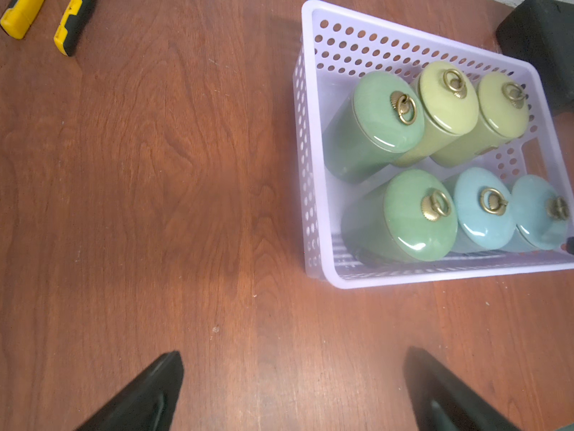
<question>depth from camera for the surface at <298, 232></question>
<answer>about 26.9 cm</answer>
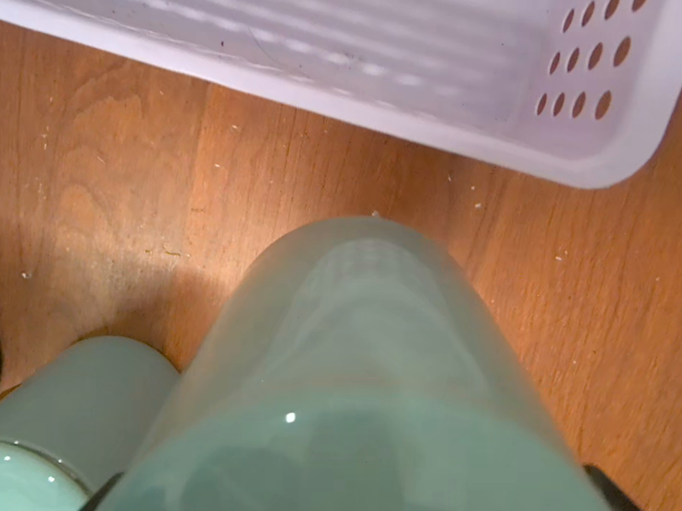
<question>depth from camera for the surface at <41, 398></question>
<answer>about 19.2 cm</answer>
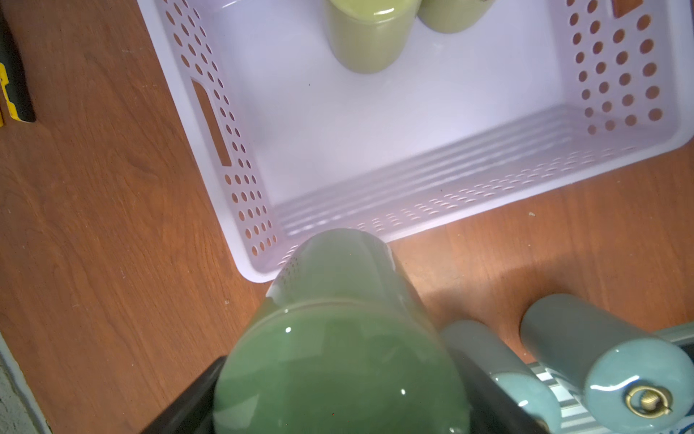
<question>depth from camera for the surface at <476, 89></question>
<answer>about 24.1 cm</answer>
